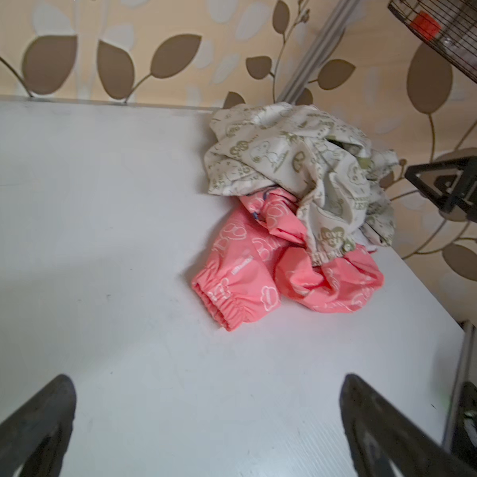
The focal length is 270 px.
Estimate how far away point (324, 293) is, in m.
0.347
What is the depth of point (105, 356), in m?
0.258
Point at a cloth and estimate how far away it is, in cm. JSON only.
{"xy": [282, 144], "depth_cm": 40.2}
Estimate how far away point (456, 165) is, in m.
0.350
